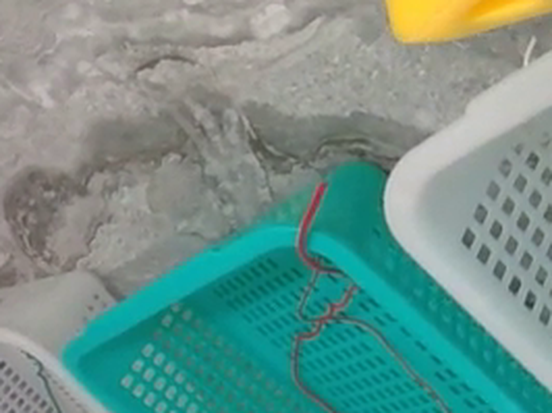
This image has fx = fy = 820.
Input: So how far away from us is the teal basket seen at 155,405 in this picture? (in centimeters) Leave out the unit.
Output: 55.9
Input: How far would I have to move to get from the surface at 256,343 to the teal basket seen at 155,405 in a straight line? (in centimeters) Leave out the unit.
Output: 9.4
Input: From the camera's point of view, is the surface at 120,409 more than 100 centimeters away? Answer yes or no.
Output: No.
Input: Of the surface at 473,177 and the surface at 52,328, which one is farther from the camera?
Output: surface at 52,328
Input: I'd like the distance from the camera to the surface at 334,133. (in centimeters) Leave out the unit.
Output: 46.6
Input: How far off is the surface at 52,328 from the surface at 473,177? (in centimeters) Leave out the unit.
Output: 31.1
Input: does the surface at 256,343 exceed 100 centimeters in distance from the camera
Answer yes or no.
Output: No.
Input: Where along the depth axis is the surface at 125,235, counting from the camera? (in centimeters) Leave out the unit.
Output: 58.6
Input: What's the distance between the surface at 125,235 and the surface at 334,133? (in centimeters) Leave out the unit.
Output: 19.3
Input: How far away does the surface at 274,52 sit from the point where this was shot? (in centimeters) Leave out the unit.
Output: 44.3
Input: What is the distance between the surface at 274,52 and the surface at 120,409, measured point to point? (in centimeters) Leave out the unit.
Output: 26.3
